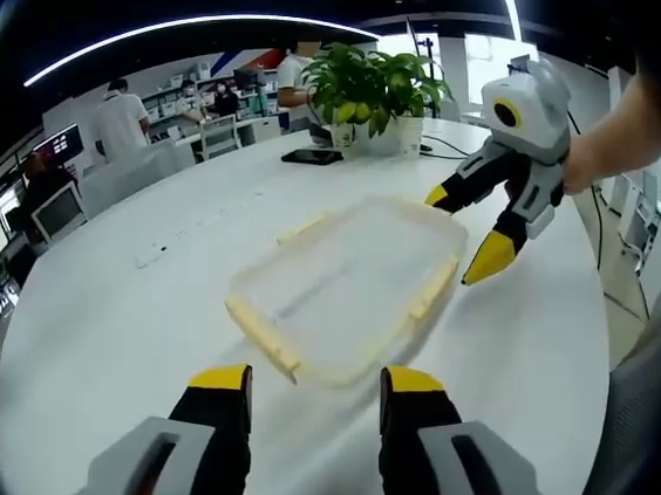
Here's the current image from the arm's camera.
### Could you estimate how far the plain white table at pixel (122, 315) is from the camera?
21.6 cm

### Pick the nearer of the surface at (448, 185) and the potted plant at pixel (374, 87).
the surface at (448, 185)

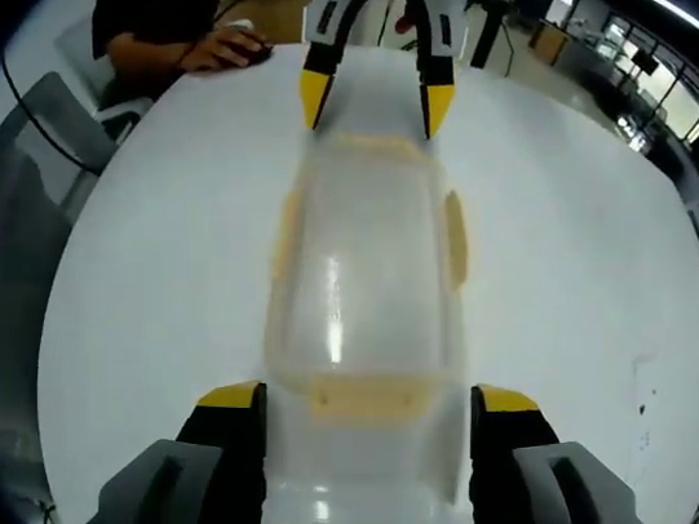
### Could you estimate how far the container at pixel (366, 263) is from the camera?
16.7 cm

### Pick the nearer of the surface at (534, 232) and the surface at (459, 427).
the surface at (459, 427)

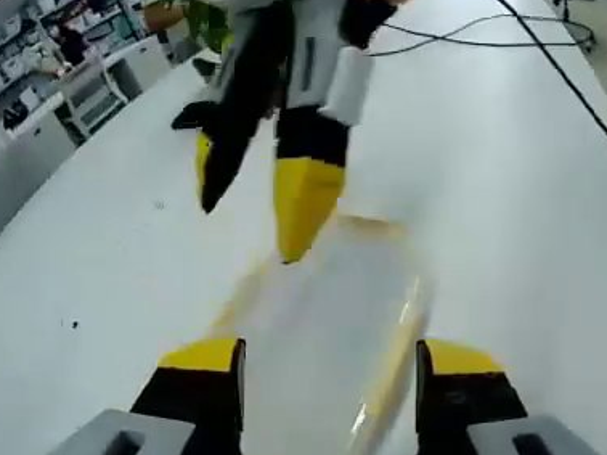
### Could you estimate how far the surface at (85, 119) is from the camera?
237.8 cm

### Pick the nearer of the white table at pixel (498, 188) and the surface at (158, 95).
the white table at pixel (498, 188)

